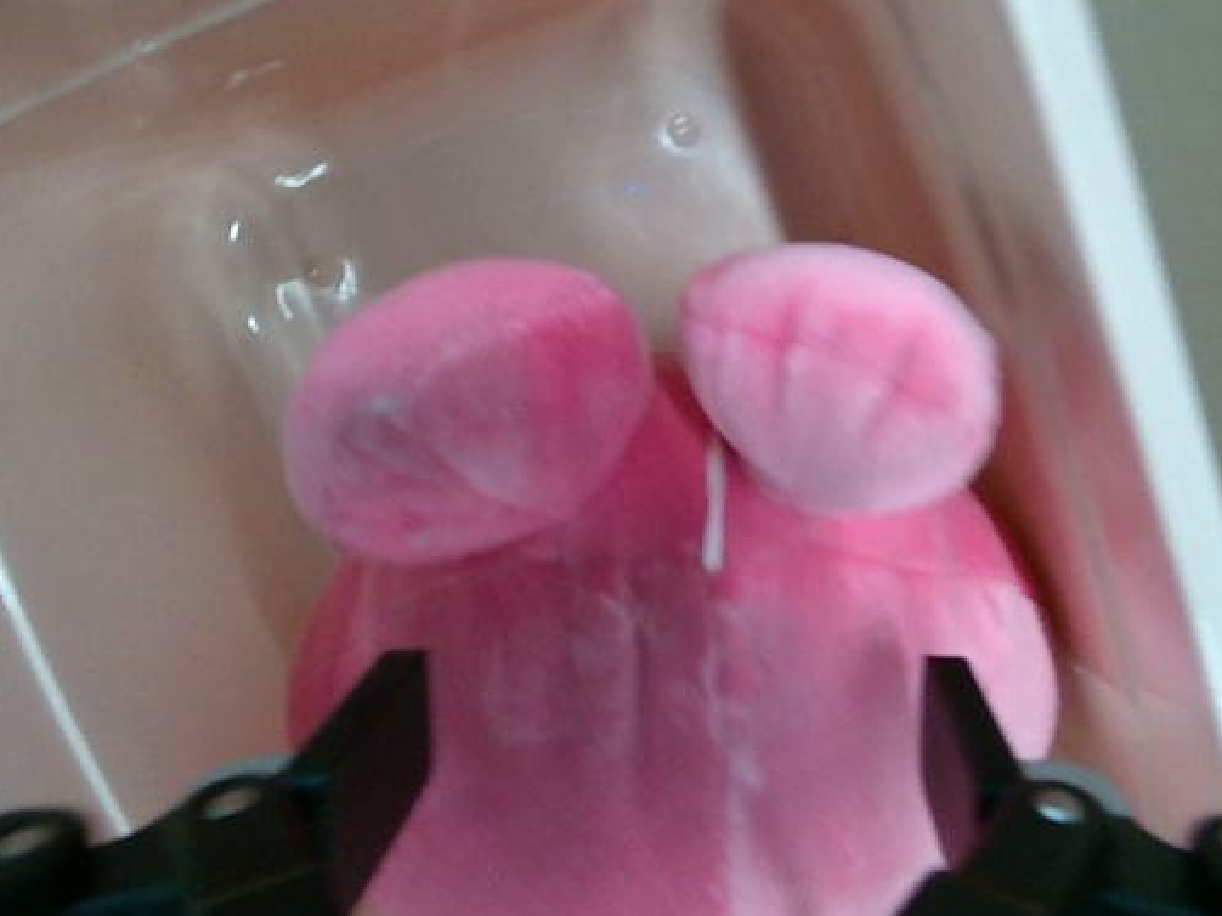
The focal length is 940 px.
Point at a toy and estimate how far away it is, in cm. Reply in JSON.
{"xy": [679, 579], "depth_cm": 17.5}
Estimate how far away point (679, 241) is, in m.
0.28
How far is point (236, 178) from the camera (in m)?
0.26
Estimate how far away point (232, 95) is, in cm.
23.8
